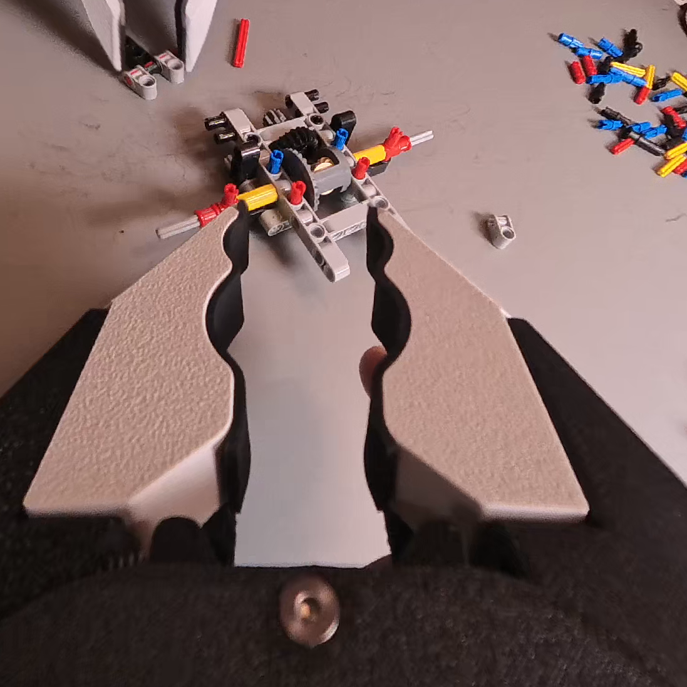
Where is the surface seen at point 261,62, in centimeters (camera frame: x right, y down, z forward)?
(-4.1, -14.0, 22.6)

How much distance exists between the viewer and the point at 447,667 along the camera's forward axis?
0.172ft

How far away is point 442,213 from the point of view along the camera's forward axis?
0.229 meters

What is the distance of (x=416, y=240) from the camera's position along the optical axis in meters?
0.114

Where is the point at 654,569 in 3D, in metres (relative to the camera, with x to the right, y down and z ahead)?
(0.034, 0.024, 0.064)

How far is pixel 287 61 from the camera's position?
0.231 m

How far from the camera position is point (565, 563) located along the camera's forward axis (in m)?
0.064

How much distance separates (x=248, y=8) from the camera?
23.4 cm

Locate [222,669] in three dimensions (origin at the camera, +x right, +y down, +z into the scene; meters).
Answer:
(-0.011, 0.028, 0.051)

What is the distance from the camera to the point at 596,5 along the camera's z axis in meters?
0.320

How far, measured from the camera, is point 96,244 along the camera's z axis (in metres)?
0.179

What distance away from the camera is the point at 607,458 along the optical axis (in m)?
0.075
